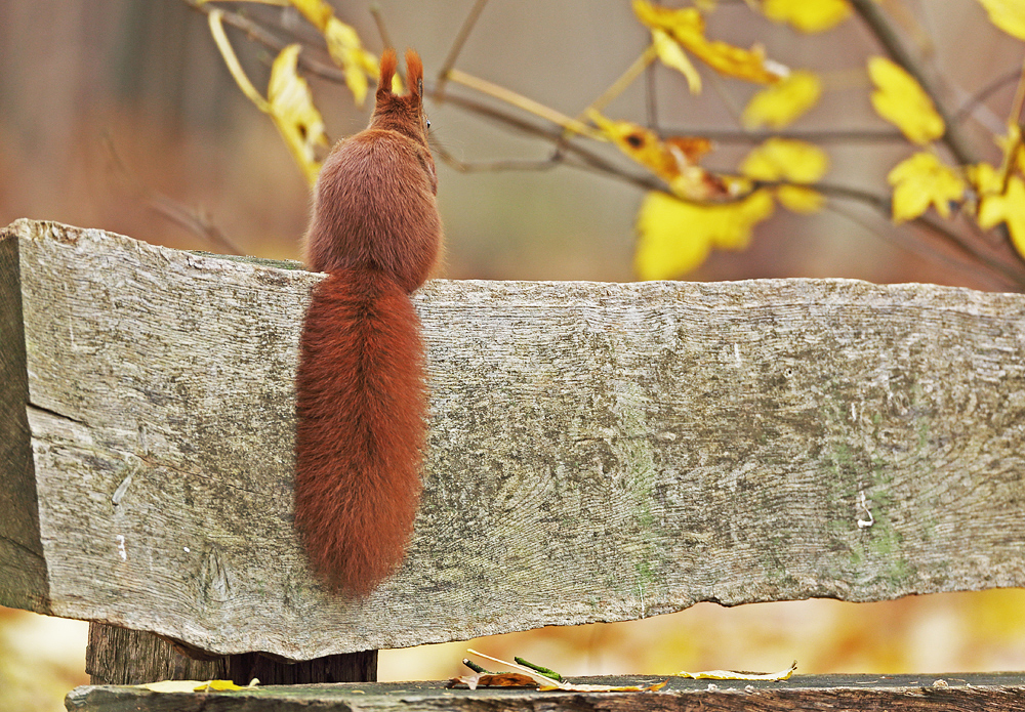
Width across the red squirrel at (x=365, y=344), please. [inches] Round it. Answer in JSON.
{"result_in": 3}
What is the length of the red squirrel at (x=365, y=344) at its widest or tallest, whichever is longer? [inches] Round it. Answer in JSON.
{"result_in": 13}
For the yellow leaf at (x=281, y=98), is its width over 3 inches? Answer in JSON.
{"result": false}
How far off is the autumn leaf at (x=564, y=684) from whoever took this picture? [inches] Round it. Answer in JSON.
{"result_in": 30}
Looking at this picture, how long is the yellow leaf at (x=281, y=98)? [inches] Round it. Answer in JSON.
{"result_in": 6}
Give the depth of the yellow leaf at (x=281, y=98) relative to the camera. [inches] Round it. Answer in JSON.
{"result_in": 39}
Tell me how far into the scene the red squirrel at (x=365, y=344) sits, measured from the camera. [inches] Round it. Answer in JSON.
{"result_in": 30}
